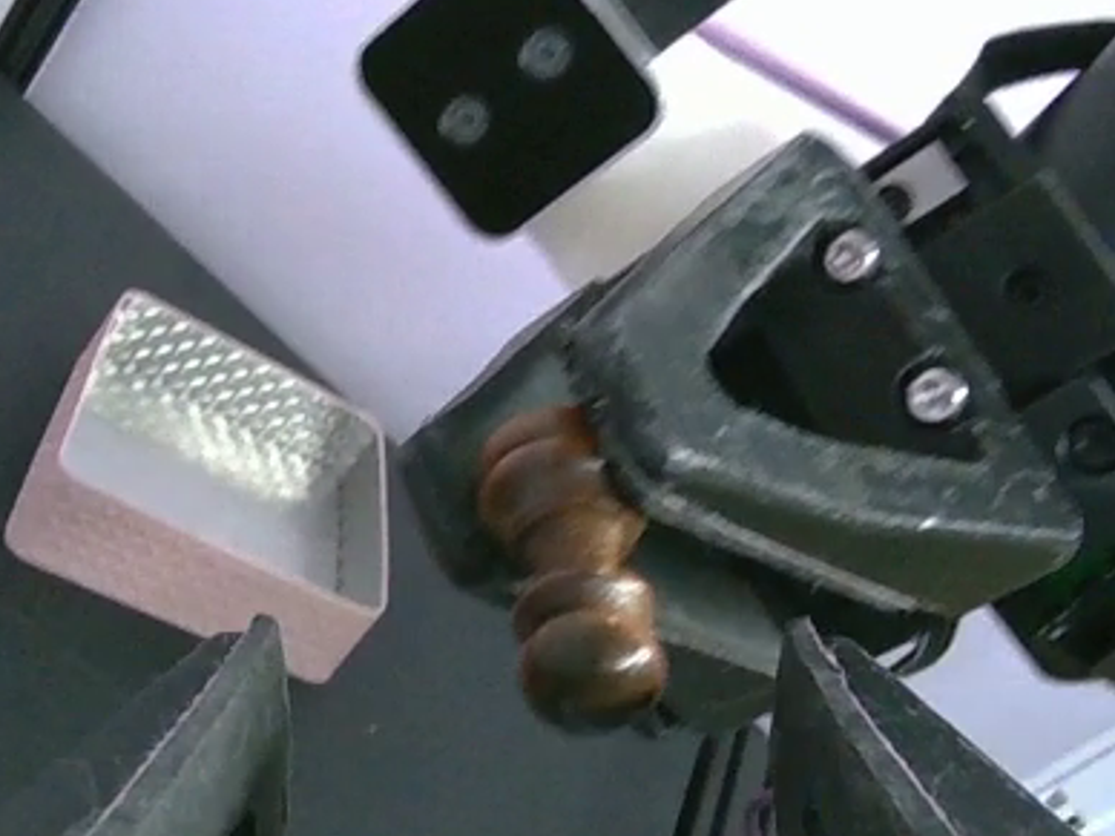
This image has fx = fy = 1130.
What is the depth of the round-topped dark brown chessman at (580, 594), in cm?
10.9
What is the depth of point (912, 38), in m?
0.697
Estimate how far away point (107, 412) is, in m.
0.622
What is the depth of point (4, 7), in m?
0.860
